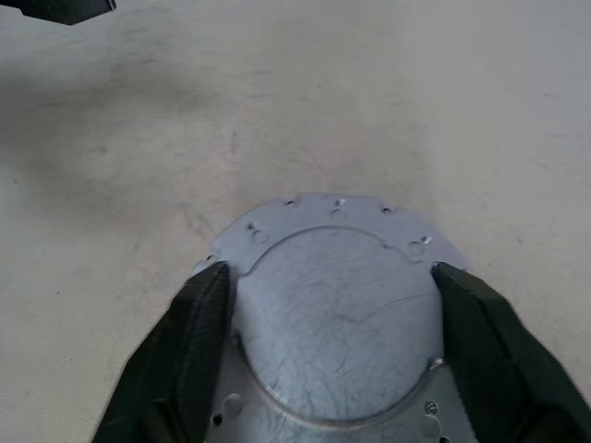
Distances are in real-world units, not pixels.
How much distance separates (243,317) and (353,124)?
4.51 inches

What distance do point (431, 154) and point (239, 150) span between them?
3.37 inches

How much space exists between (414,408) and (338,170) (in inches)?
3.96

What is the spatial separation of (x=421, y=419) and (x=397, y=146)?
0.377 ft

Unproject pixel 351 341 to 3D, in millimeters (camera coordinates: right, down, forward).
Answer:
(14, 29, 86)

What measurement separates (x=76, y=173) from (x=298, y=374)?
0.463 feet

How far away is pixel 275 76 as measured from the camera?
199 mm

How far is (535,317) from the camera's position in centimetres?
11.8

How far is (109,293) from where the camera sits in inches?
5.08

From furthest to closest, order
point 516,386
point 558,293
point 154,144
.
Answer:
point 154,144, point 558,293, point 516,386

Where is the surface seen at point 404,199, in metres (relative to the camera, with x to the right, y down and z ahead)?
(0.046, -0.008, 0.148)

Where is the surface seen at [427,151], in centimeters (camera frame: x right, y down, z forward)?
(6.0, -3.0, 16.0)

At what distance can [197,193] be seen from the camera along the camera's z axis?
0.155 metres

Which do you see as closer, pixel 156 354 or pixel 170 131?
pixel 156 354

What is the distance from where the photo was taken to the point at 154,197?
154mm

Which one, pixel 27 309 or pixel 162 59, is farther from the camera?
pixel 162 59

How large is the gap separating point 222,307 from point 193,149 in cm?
10.1

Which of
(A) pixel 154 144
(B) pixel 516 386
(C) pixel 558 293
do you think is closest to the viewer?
(B) pixel 516 386

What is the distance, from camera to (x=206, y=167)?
16.3 cm

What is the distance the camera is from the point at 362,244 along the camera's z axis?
101 mm

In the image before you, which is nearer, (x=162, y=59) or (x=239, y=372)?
(x=239, y=372)

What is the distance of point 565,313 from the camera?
0.118 metres

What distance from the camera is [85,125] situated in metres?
0.186
